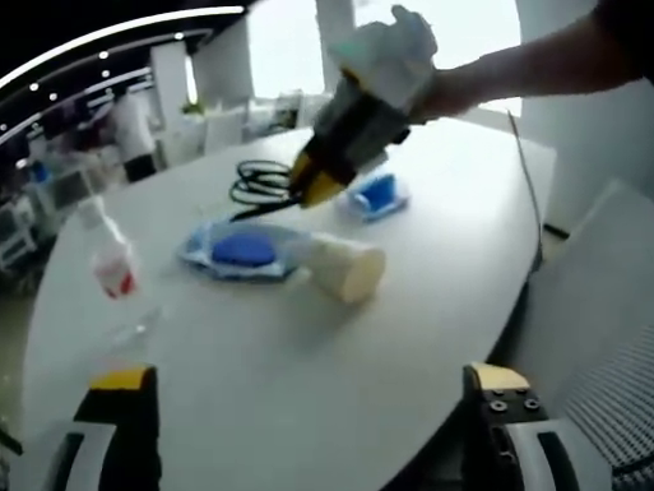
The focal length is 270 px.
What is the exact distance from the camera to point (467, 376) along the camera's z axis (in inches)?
3.77

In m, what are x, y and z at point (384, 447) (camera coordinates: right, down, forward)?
(0.049, 0.159, 0.170)

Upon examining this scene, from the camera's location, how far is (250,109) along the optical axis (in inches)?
109.42

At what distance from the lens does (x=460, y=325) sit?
0.268 metres

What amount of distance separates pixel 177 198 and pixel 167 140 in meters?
2.561

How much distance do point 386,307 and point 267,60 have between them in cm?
444.0

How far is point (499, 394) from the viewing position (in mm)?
75

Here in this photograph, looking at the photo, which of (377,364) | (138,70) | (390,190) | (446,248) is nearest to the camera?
(377,364)

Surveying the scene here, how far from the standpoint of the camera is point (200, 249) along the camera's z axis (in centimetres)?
39.6

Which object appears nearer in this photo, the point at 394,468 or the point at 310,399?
the point at 394,468

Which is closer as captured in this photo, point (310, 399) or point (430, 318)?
point (310, 399)

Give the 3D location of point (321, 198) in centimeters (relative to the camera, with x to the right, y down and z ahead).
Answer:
(-0.4, -4.3, 24.6)

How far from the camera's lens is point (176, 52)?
3.799 meters

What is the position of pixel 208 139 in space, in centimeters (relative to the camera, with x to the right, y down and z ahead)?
(-72.7, -67.0, 149.0)

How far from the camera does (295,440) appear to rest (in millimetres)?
178

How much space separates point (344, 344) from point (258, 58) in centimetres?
470.2

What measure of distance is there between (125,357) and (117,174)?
8.427ft

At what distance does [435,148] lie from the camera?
91.4 cm

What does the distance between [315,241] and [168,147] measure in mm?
3048

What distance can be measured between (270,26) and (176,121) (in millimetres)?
2703

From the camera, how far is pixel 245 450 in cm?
16.7

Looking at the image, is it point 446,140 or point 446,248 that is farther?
point 446,140

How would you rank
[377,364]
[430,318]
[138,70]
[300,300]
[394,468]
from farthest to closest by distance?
[138,70] > [300,300] > [430,318] > [377,364] > [394,468]
